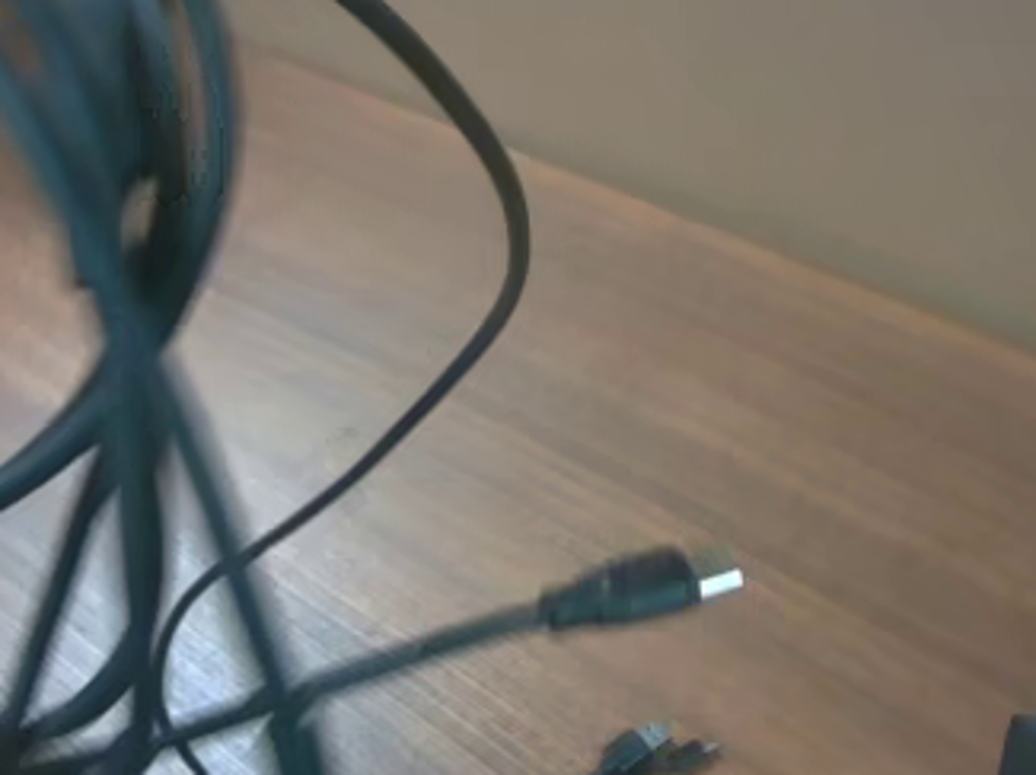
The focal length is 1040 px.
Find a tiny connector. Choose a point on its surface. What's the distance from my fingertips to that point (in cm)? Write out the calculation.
Where the fingertips would meet: at (516, 766), depth ≈ 9.5 cm
Tiny connector: at (645, 585), depth ≈ 52.3 cm
Ahead = object depth - fingertip depth = 52.3 - 9.5 = 42.8 cm
Right of the fingertips ≈ 6.4 cm
Down from the fingertips ≈ 6.5 cm
Distance = √(ahead² + right² + down²) = √(42.8² + 6.4² + 6.5²) = 43.8 cm
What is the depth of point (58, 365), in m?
0.65
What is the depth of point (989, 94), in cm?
56.6
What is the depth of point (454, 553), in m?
0.54
